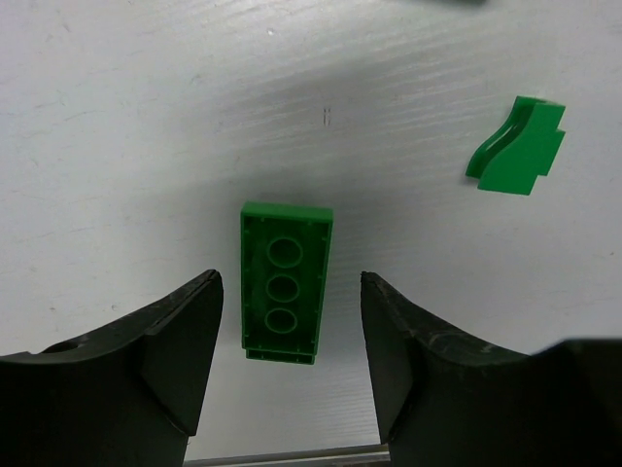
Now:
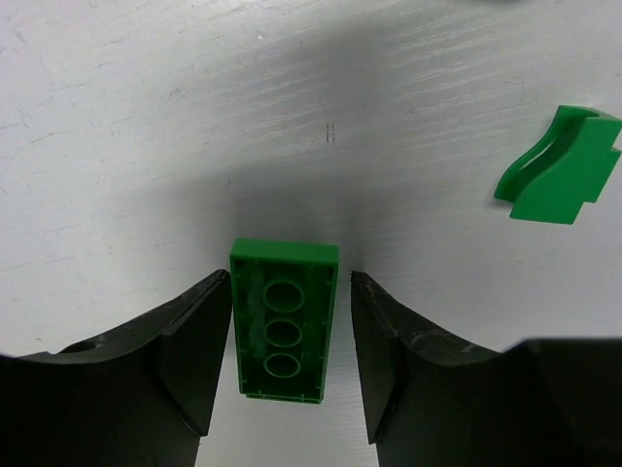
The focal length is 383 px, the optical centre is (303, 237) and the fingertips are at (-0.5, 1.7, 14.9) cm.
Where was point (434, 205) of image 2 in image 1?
[415, 181]
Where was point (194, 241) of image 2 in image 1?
[205, 214]
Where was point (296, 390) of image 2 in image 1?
[293, 344]
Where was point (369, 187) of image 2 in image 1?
[360, 165]
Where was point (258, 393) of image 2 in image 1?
[258, 348]
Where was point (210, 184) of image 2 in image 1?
[222, 160]
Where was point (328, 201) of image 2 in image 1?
[324, 178]
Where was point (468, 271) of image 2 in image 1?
[444, 242]
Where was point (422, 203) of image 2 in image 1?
[404, 179]
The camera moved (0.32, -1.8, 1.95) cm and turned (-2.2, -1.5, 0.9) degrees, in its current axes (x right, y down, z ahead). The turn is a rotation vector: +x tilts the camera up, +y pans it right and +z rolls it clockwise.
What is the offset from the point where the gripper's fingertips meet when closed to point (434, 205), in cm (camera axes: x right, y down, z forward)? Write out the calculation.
Match in image 1: (415, 181)
Lens distortion: small
Without the rotation = (415, 181) rotated by (2.2, 1.5, -0.9) degrees = (426, 164)
Disparity in y = 164 - 205 = -41 px
Pixels from centre = 164 - 237 = -73 px
Depth = (focal length * move down - pixels from centre * move ahead) / disparity = (383 * (-1.8) - (-73) * 1.95) / (-41) = (-689.4 - (-142.35)) / (-41) = -547.05 / (-41) = 13.3 cm
Right of the camera = (x - centre x) * depth / focal length = (434 - 303) * 13.3 / 383 = 4.5 cm
Down from the camera = (y - centre y) * depth / focal length = (205 - 237) * 13.3 / 383 = -1.1 cm
From the fingertips = (right, down, depth) - fingertips = (4.5, -1.1, 13.3) - (-0.5, 1.7, 14.9) = (5.0, -2.8, -1.6) cm
Would the fingertips close on that exact spot? no
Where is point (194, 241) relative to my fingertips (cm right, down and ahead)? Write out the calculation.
Match in image 1: (205, 214)
Lens distortion: small
Without the rotation = (205, 214) rotated by (2.2, 1.5, -0.9) degrees = (215, 201)
Disparity in y = 201 - 241 = -40 px
Pixels from centre = 201 - 237 = -36 px
Depth = (focal length * move down - pixels from centre * move ahead) / disparity = (383 * (-1.8) - (-36) * 1.95) / (-40) = (-689.4 - (-70.2)) / (-40) = -619.2 / (-40) = 15.5 cm
Right of the camera = (x - centre x) * depth / focal length = (194 - 303) * 15.5 / 383 = -4.4 cm
Down from the camera = (y - centre y) * depth / focal length = (241 - 237) * 15.5 / 383 = 0.2 cm
From the fingertips = (right, down, depth) - fingertips = (-4.4, 0.2, 15.5) - (-0.5, 1.7, 14.9) = (-3.9, -1.5, 0.6) cm
Would the fingertips close on that exact spot? maybe
